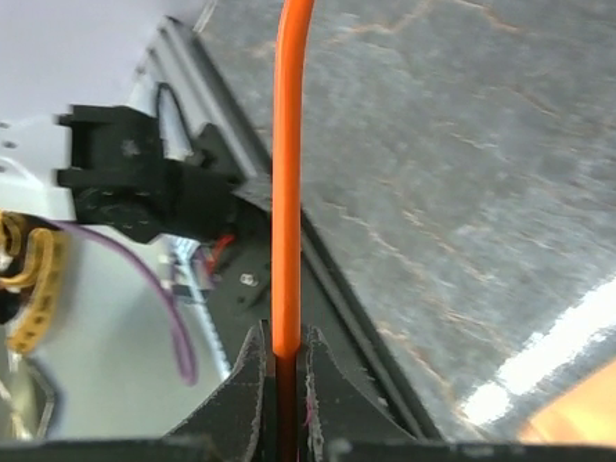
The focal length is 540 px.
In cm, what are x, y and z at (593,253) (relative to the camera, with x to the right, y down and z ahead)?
(13.9, 1.1, 26.4)

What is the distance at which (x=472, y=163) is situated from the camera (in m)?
0.32

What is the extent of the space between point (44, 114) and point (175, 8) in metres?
0.21

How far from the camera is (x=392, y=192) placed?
0.36m

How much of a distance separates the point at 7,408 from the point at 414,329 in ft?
2.49

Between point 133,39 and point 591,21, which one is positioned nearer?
point 591,21

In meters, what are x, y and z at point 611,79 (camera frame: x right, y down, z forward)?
(0.151, -0.075, 0.276)

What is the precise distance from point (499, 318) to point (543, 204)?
0.07 m

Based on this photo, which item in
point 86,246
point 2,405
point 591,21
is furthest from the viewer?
point 2,405

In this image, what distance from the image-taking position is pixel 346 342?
365mm

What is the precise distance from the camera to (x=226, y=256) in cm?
46.9

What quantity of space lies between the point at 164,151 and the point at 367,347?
0.21 m

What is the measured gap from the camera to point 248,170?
484mm

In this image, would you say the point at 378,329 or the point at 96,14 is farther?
the point at 96,14

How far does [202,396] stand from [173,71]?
0.37 metres

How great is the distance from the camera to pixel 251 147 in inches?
19.29

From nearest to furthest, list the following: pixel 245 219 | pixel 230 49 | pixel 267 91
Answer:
pixel 245 219, pixel 267 91, pixel 230 49

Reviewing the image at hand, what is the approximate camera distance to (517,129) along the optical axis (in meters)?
0.31

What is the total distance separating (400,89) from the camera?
0.38m

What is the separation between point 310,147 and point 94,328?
0.39 m

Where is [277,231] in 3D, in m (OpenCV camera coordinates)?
(-0.006, 0.000, 0.115)

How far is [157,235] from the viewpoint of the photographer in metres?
0.43

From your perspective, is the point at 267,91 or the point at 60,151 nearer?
the point at 60,151
